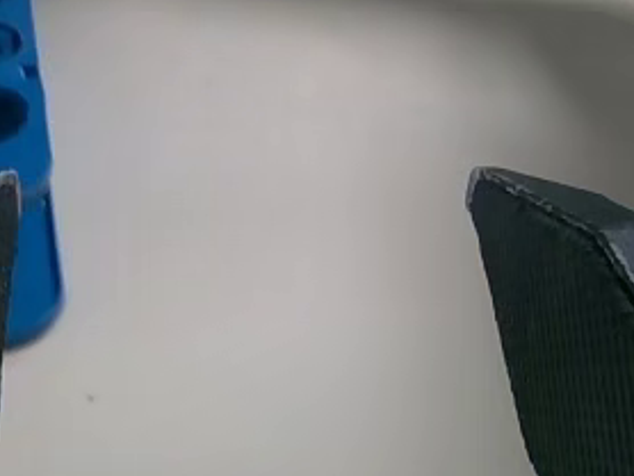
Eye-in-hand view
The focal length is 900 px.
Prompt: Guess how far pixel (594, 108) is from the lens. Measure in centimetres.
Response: 33.1 centimetres

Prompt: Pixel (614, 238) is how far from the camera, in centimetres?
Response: 8.3 centimetres

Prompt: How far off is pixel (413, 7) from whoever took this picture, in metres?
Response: 0.375 metres

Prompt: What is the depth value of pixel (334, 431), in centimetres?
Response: 21.2 centimetres

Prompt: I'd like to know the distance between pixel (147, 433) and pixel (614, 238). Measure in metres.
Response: 0.144 metres

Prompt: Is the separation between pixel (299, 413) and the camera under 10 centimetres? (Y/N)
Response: N

